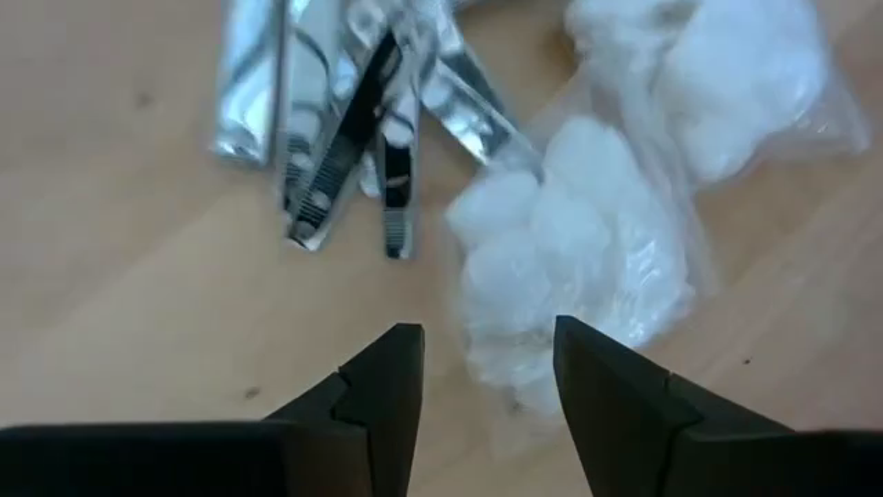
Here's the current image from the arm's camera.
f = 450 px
Only counting the approach direction, the white packet at pixel [580, 269] is forward of the fingertip plane by 2.9 centimetres.
The foil sachets at pixel [345, 112] sits 8.2 centimetres from the gripper's fingertips.
The side of the gripper that the white packet at pixel [580, 269] is on is the right.
The up/down move of the end effector in its own frame that lines it up with the white packet at pixel [580, 269] is 0.4 centimetres up.
